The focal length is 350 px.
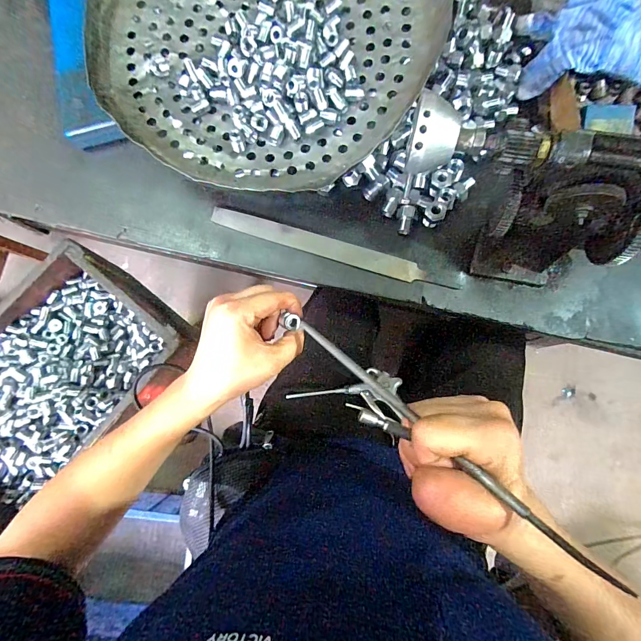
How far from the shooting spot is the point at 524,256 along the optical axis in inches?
15.41

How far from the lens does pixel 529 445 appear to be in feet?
3.116

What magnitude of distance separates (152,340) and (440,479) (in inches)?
17.94

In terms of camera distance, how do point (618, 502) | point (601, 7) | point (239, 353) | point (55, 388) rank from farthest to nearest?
point (618, 502) > point (55, 388) > point (601, 7) > point (239, 353)

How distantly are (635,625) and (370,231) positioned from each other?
39.0cm

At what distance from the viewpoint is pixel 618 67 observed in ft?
1.270

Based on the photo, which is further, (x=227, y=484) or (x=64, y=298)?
(x=64, y=298)

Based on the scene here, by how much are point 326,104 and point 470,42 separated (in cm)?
18.1

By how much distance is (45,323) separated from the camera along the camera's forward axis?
0.518 metres

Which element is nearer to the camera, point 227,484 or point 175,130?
point 175,130

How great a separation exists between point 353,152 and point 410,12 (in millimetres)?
171

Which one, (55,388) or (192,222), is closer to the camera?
(192,222)

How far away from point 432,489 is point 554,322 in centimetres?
30.4

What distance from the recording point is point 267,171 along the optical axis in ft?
1.272

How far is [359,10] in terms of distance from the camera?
403 mm

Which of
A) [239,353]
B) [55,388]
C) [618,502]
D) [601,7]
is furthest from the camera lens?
[618,502]

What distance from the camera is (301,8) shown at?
1.303 feet

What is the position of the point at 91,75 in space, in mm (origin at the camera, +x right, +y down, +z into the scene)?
(-256, -274, 396)

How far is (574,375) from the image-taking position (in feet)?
3.067

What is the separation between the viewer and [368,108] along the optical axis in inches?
15.33

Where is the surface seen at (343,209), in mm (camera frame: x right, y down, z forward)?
(27, -132, 422)

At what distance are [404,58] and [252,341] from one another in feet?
1.157

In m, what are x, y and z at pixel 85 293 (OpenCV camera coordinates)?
(-0.361, -0.041, 0.544)
